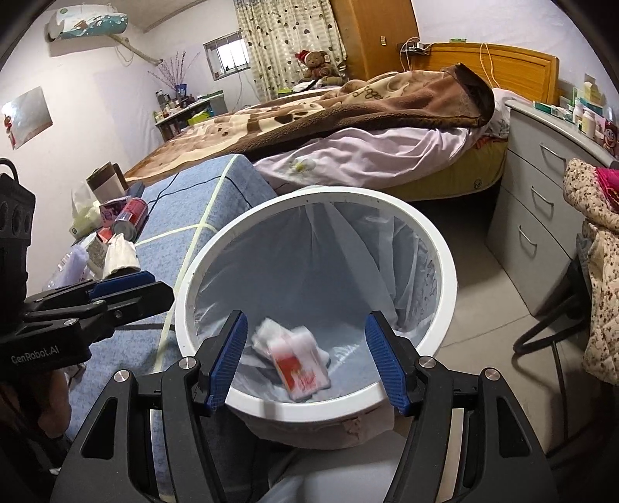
larger camera distance the spot at pixel x=373, y=250 or the spot at pixel x=275, y=194: The spot at pixel x=275, y=194
distance from camera to the spot at pixel x=407, y=300: 9.7 inches
depth at the spot at pixel x=358, y=69: 63.5 inches
the spot at pixel x=386, y=351 depth: 3.4 inches
deeper object, the spot at pixel x=228, y=87 vs the spot at pixel x=214, y=343: The spot at pixel x=228, y=87
est. distance the spot at pixel x=228, y=87 to the spot at pixel x=386, y=351: 117.0 inches
